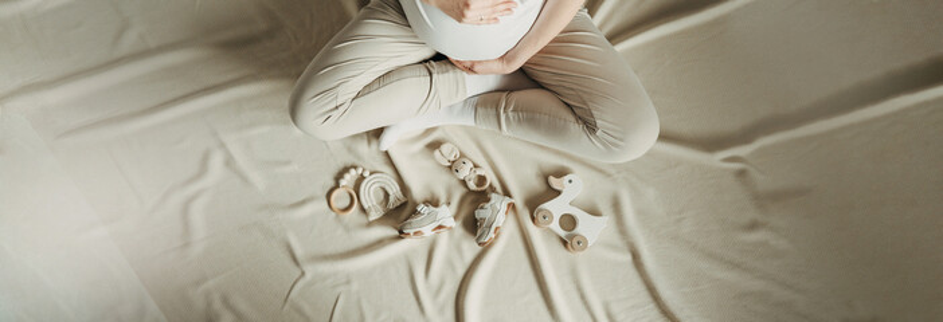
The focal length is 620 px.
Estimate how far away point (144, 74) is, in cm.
115.4
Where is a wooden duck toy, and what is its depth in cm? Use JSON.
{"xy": [568, 215], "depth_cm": 118.9}
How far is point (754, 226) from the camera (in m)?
1.163
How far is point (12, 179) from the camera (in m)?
1.126
